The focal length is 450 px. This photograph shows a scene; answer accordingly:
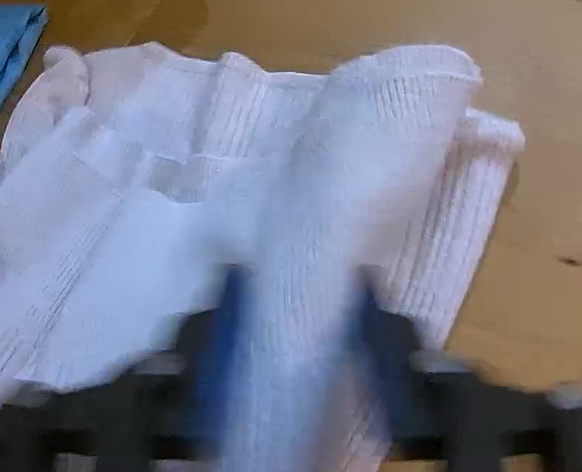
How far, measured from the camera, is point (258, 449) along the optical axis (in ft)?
0.347

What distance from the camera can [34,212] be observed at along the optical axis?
0.614 ft

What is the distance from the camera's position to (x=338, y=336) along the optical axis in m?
0.112

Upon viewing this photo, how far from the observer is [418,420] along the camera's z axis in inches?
2.86

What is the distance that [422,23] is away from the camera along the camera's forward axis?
7.48 inches

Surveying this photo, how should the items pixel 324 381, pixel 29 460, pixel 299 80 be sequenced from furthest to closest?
pixel 299 80 → pixel 324 381 → pixel 29 460

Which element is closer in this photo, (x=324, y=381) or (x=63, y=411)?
(x=63, y=411)

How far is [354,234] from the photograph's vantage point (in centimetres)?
11.9

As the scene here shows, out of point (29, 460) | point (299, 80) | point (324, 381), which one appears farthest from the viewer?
point (299, 80)

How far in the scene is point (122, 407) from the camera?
6.9 cm

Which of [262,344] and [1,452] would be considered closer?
[1,452]

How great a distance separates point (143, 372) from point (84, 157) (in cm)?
14.9

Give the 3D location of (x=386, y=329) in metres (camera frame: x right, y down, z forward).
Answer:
(0.021, 0.021, 0.096)

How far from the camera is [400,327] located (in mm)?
96

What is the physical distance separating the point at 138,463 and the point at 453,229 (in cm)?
12.0

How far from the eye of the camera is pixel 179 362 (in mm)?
83

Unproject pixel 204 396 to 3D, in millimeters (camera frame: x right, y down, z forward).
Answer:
(-16, 30, 79)

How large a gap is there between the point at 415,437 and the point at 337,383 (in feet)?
0.145

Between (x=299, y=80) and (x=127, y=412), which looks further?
(x=299, y=80)

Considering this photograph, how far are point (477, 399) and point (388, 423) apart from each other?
16 mm

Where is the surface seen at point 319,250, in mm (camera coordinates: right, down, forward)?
(7, 4, 118)

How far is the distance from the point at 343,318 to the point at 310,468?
0.140 ft
